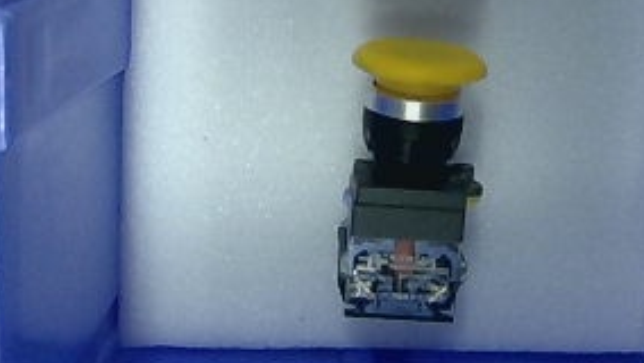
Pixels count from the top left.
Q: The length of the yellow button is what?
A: About 35 mm.
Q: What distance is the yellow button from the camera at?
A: About 293 mm.
